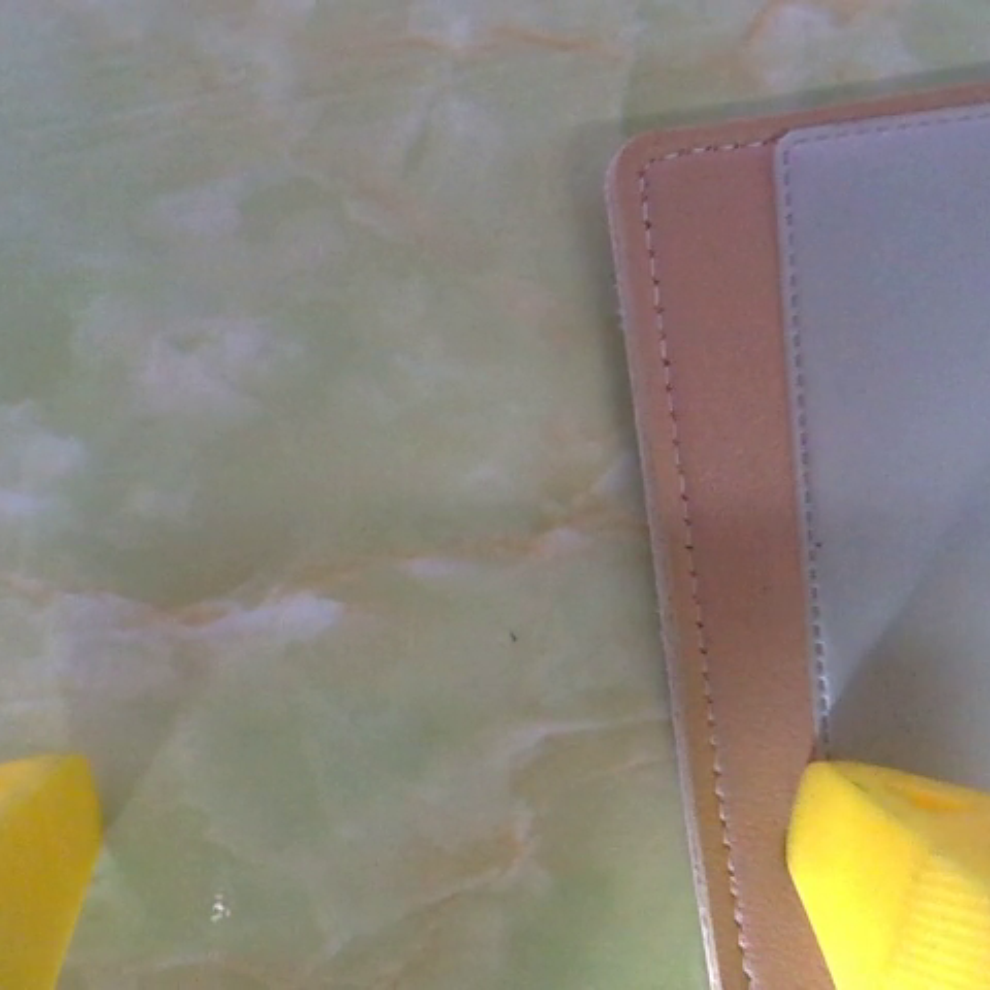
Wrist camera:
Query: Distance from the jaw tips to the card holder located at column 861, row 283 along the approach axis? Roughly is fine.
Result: 1 inch
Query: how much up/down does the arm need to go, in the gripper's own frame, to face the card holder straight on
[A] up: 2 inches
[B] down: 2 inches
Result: A
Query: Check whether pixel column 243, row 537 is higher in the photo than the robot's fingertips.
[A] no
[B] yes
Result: B
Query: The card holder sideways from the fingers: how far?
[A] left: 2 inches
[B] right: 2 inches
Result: B
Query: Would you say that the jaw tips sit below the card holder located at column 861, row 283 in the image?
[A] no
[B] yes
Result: B
